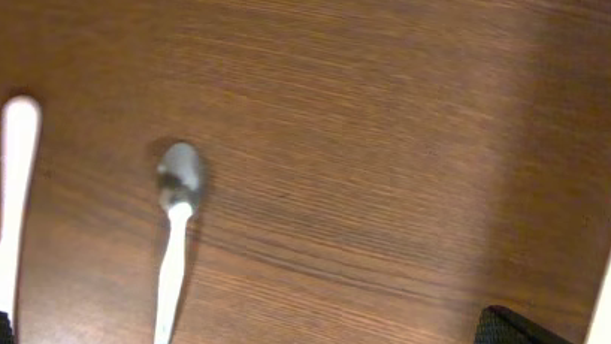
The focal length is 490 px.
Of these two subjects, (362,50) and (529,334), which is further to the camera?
(362,50)

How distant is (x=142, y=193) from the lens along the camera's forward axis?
28.2cm

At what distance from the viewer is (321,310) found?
0.928ft

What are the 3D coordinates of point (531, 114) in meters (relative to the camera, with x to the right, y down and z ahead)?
(0.114, -0.030, 0.261)

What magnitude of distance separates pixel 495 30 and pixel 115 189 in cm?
22.7

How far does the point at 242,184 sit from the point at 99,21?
0.128 meters

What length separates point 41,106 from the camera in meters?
0.280

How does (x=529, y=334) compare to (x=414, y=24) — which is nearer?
(x=529, y=334)

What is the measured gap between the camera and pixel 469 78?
0.261 m

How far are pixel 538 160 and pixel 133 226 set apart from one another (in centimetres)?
22.7

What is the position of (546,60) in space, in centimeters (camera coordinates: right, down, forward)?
(12.0, -5.6, 25.7)

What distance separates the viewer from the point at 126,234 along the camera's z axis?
286 mm

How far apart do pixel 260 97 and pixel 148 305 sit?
0.144 metres

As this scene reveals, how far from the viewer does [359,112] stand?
26.7cm

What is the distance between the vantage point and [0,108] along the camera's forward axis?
11.09 inches

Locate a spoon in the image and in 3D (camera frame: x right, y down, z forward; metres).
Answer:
(172, 244), at (-0.080, 0.043, 0.284)

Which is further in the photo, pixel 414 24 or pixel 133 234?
pixel 133 234

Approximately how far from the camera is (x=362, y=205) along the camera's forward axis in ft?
0.897
